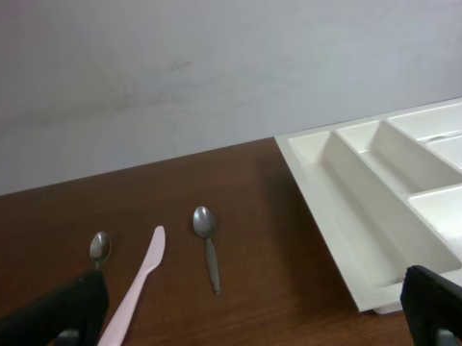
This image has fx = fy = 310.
Operator: From the fingertips, how far forward (along the gripper axis) is the small silver metal spoon near (100, 243)? In millimeters, please. Just the number.
Robot: 248
Operator: What lateral correction lines the TCP up with the small silver metal spoon near (100, 243)? In millimeters, please. Just the number. Count right as positive.
Robot: -201
